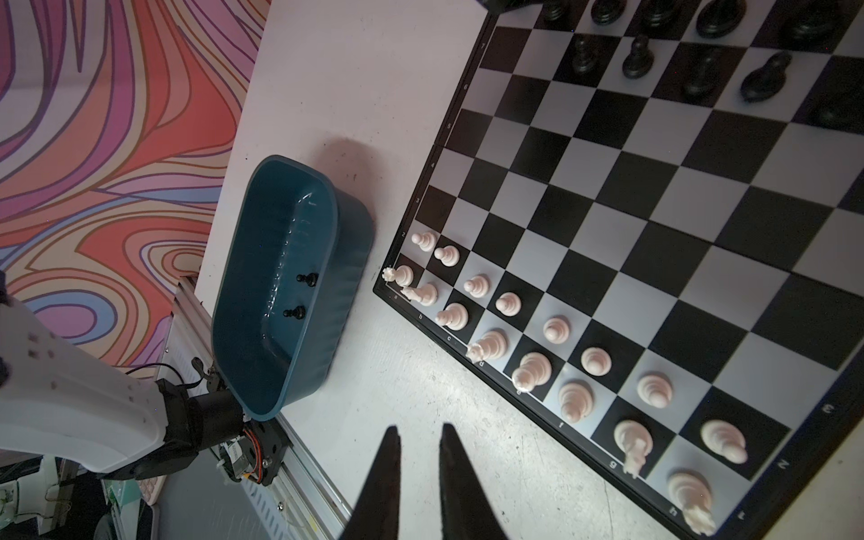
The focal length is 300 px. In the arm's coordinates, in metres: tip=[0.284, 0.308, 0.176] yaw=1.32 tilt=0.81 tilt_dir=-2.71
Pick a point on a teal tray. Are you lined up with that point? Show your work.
Teal tray: pixel (280, 224)
Going straight down, the gripper lands at: (509, 379)
Offset right in the image ~ -0.296 m
Offset up in the image ~ 0.144 m
Image right, in the arm's axes = (cos(yaw), sin(yaw)) = (cos(1.32), sin(1.32)) = (0.248, 0.969)
Image up, in the arm's axes = (-sin(yaw), cos(yaw)) = (-0.969, 0.248)
Move = offset right * image right + offset up * image up = -0.296 * (0.248, 0.969) + 0.144 * (-0.969, 0.248) = (-0.213, -0.251) m
New position = tip + move = (0.284, 0.308) + (-0.213, -0.251) = (0.071, 0.057) m
Length of the move = sqrt((-0.213)**2 + (-0.251)**2) = 0.329 m
Lined up (within 0.02 m)? 0.329 >= 0.02, so no
